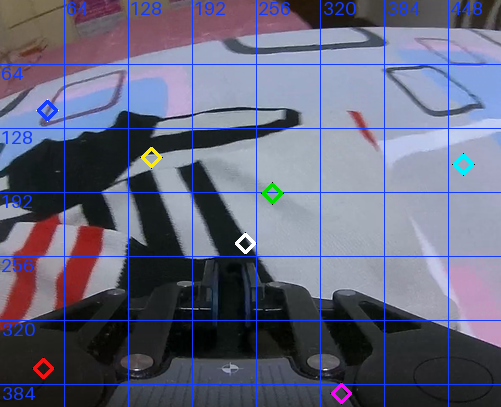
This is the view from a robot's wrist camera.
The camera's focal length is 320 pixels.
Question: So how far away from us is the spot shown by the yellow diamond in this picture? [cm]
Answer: 24.5 cm

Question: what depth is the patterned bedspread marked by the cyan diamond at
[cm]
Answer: 23.9 cm

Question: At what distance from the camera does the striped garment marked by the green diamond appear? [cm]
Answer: 20.4 cm

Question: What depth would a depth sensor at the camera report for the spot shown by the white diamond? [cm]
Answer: 18.1 cm

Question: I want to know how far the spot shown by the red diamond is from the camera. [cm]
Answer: 4.4 cm

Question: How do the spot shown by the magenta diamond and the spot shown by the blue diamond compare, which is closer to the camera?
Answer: The spot shown by the magenta diamond

